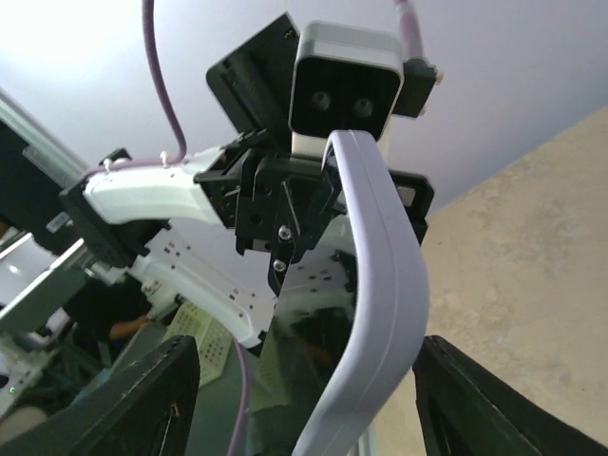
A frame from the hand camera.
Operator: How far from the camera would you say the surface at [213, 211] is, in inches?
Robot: 12.8 inches
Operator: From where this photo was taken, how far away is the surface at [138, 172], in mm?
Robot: 382 millimetres
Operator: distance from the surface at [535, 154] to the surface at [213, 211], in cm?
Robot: 57.4 centimetres
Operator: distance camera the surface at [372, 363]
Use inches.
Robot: 2.4 inches
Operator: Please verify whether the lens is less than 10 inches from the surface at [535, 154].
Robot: No
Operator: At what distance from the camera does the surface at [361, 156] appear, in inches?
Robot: 3.5 inches
